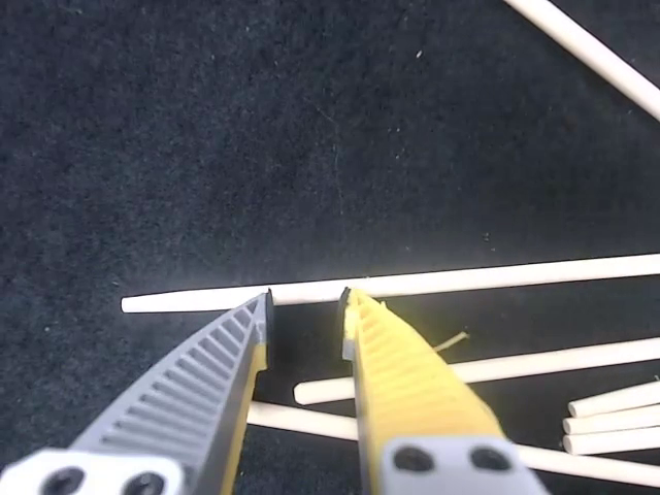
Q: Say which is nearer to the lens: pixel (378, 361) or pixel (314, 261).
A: pixel (378, 361)
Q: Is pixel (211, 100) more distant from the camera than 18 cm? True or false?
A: False
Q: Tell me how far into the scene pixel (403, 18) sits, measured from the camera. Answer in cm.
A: 13.2
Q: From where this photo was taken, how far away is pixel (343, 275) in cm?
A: 13.3
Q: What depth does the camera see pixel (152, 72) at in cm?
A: 12.9
